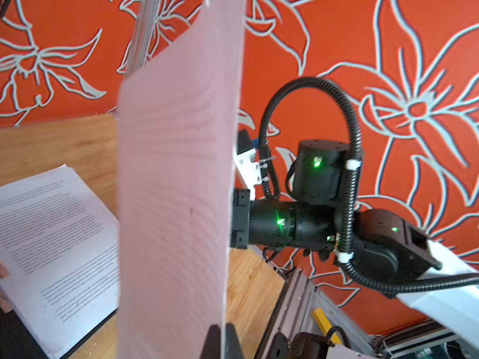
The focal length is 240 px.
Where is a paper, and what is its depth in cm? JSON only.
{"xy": [42, 223], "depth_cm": 43.5}
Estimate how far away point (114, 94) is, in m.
0.738
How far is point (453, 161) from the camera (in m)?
0.439
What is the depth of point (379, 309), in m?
0.624
